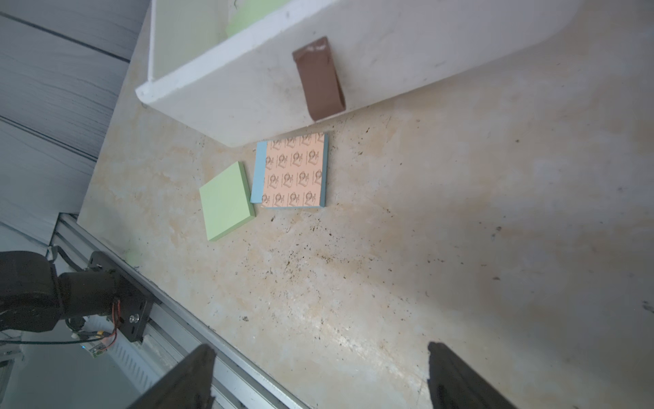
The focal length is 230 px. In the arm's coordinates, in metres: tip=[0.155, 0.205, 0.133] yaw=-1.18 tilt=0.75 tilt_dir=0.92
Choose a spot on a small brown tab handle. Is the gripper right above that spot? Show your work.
Small brown tab handle: pixel (314, 61)
Spot straight below the gripper: (383, 298)
Error right in the picture ~ -0.007 m
Error up in the picture ~ 0.127 m
Picture right, in the arm's axes = (cos(yaw), sin(yaw)) = (cos(-1.18), sin(-1.18)) = (0.381, -0.925)
Picture up, in the arm's axes = (-sin(yaw), cos(yaw)) = (0.925, 0.381)
Move = error right * picture right + error up * picture up = -0.007 * (0.381, -0.925) + 0.127 * (0.925, 0.381) = (0.115, 0.055) m
Goal = tip + move = (0.155, 0.205) + (0.115, 0.055) = (0.270, 0.260) m
Length of the move = sqrt(0.115**2 + 0.055**2) = 0.127 m
Lined up (within 0.02 m)? 0.127 >= 0.02, so no
